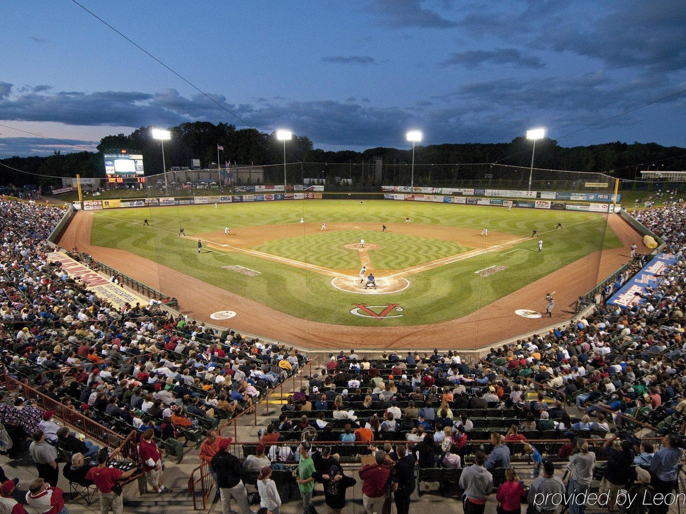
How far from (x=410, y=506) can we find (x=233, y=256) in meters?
34.6

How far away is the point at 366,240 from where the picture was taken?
1845 inches

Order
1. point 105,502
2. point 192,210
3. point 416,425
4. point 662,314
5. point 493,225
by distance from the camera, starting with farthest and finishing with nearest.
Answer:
point 192,210, point 493,225, point 662,314, point 416,425, point 105,502

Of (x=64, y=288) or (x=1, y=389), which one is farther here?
(x=64, y=288)

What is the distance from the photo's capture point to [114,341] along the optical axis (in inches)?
652

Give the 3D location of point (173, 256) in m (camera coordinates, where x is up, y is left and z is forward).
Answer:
(0.01, 16.01, 39.05)

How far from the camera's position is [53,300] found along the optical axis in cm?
2218

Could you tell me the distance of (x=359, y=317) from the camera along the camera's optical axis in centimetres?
2514

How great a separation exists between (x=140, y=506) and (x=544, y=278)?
3243cm

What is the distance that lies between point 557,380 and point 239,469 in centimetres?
1100

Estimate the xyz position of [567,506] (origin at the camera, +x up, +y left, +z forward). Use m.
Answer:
(-4.32, -3.89, 7.03)

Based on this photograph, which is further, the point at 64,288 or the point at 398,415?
the point at 64,288

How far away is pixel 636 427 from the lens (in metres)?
10.4

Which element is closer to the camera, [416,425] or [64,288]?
[416,425]

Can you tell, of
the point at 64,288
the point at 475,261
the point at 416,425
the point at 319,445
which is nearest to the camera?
the point at 319,445

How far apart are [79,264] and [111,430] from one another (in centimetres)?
3022

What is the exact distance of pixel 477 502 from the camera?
656 cm

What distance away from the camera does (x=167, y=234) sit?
49505 mm

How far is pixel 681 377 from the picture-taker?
1269 cm

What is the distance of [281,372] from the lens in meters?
15.8

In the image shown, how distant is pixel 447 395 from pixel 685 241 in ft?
132

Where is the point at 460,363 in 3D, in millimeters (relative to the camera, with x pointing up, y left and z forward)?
(-4057, -4466, 15475)

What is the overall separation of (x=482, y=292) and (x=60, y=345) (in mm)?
24971
